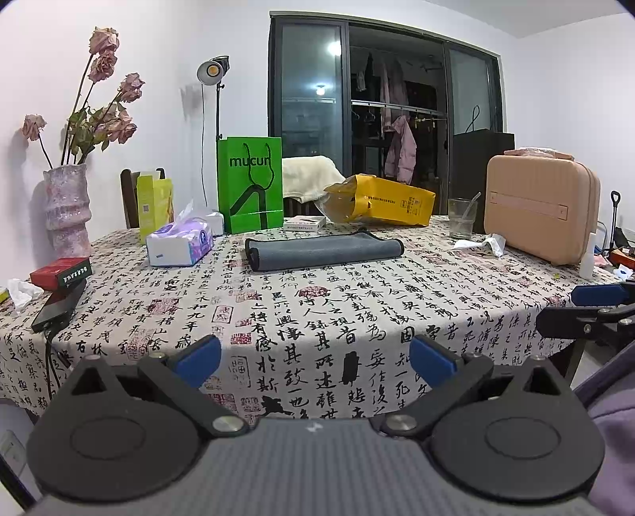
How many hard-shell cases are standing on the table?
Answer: Just one.
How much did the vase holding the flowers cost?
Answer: The photo doesn't show a price for the vase, so I can't tell.
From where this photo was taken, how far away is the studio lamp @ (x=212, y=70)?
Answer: 157 cm
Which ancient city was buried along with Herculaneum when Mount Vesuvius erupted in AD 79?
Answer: Pompeii.
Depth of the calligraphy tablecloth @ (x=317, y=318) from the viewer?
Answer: 34 cm
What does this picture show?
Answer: A table covered with a cloth printed with Chinese characters holds a vase of flowers, bags, a tissue pack, a rolled-up dark mat and a peach-colored case, with a black gripper in the foreground and an open wardrobe behind.
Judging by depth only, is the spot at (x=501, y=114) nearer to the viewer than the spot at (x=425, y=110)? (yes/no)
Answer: yes
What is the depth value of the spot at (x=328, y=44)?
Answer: 201 cm
